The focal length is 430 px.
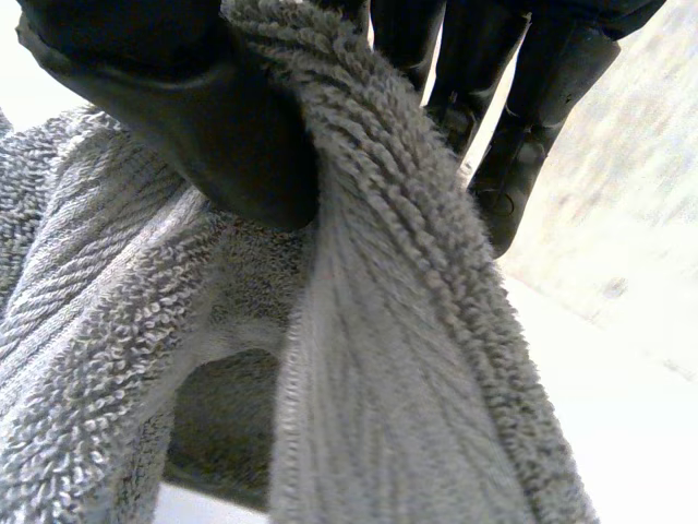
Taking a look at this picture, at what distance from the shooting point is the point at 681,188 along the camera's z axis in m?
0.508

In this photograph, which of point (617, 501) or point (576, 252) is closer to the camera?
point (617, 501)

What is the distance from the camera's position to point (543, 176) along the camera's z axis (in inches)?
24.27

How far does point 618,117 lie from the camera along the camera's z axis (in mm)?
537

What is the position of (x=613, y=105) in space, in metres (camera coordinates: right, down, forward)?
(0.339, -0.193, 0.538)

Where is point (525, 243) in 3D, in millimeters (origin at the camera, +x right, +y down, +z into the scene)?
(275, -22, 656)

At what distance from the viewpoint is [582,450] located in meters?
0.403

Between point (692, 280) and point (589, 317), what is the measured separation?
131 millimetres

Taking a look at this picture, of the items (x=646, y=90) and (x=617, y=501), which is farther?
(x=646, y=90)

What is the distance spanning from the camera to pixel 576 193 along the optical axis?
1.937 feet

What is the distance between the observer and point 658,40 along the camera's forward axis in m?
0.495

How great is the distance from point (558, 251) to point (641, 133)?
0.183 metres

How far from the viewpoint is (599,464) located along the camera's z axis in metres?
0.393

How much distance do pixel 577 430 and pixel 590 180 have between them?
329mm

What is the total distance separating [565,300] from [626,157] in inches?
8.36

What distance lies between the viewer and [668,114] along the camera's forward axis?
50.2 centimetres

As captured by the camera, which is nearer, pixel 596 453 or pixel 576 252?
pixel 596 453
